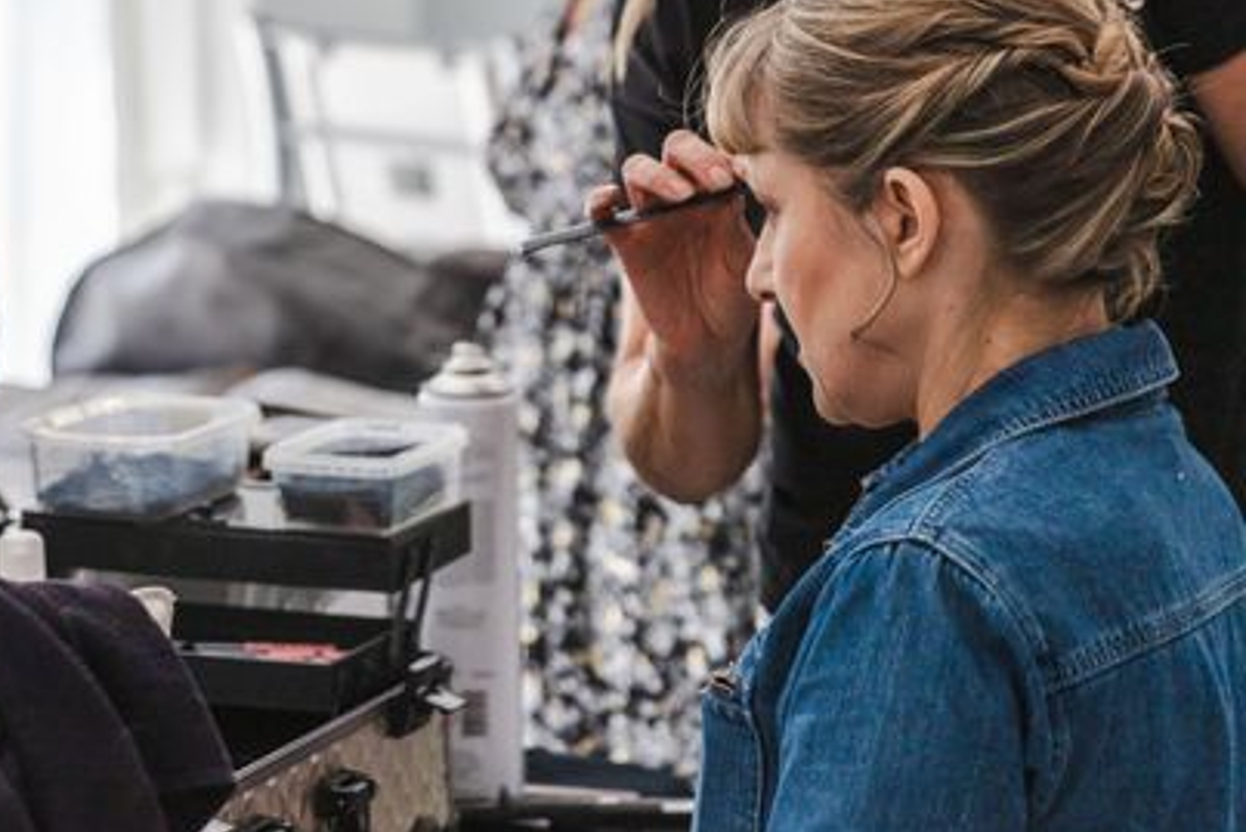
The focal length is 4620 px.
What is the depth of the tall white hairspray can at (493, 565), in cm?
272.3
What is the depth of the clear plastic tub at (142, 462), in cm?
263.3
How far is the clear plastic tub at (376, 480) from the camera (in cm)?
260.7
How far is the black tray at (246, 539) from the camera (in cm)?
258.9
